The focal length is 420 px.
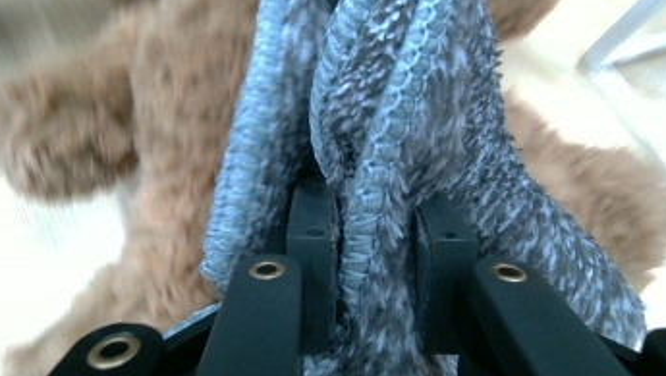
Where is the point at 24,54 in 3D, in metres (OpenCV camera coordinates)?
(-0.187, -0.081, 0.251)

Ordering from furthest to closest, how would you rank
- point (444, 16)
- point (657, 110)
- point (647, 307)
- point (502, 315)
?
point (657, 110) > point (647, 307) > point (444, 16) > point (502, 315)

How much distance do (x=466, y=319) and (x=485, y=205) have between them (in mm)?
35

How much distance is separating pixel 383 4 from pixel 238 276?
0.059m

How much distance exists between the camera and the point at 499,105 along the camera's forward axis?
10.4cm

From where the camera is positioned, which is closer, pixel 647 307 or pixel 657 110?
pixel 647 307

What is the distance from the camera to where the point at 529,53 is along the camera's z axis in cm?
26.0

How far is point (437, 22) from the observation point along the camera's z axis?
8.2 cm

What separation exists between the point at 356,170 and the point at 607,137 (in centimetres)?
21.2

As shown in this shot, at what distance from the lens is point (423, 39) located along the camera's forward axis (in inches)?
3.21

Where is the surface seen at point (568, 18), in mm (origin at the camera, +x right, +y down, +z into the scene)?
(153, -110, 273)

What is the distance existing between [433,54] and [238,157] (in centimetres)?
4.6

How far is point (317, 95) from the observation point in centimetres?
8.7

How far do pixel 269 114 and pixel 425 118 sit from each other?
0.107ft

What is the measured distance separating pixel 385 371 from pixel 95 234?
0.179 meters

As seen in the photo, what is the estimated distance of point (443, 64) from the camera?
0.274ft

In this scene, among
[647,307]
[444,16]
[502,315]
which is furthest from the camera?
[647,307]

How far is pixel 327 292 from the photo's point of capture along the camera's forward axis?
0.255 feet

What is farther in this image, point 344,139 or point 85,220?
point 85,220

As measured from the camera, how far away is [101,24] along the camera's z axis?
262 mm

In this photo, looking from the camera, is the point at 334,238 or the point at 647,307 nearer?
the point at 334,238

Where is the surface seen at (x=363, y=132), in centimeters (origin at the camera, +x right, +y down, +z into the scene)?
(0.6, -1.1, 8.5)

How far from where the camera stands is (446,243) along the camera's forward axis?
0.077m
